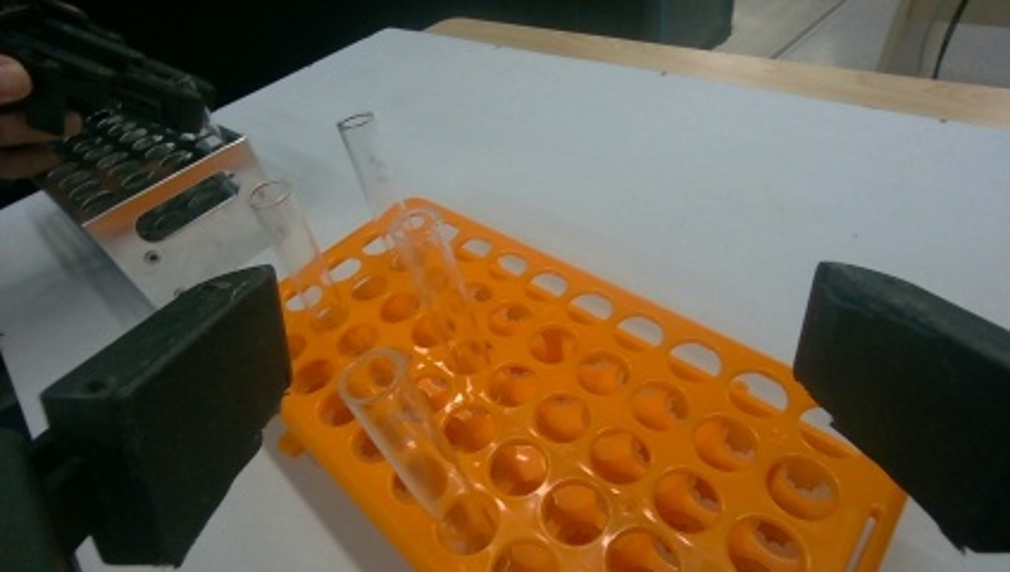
<question>To grasp the test tube at pixel column 272, row 199, what opening width is needed, in cm? Format: JSON</question>
<answer>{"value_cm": 1.5}</answer>
<question>Report the point-to-point distance between the test tube at pixel column 272, row 199 and the orange rack at pixel column 651, row 451. Report lengths in cm. Format: JSON</question>
<answer>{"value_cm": 15.0}</answer>
<question>Checking: how far is the test tube at pixel column 272, row 199 from my camera right now, in cm? Format: JSON</question>
<answer>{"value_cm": 17.7}</answer>
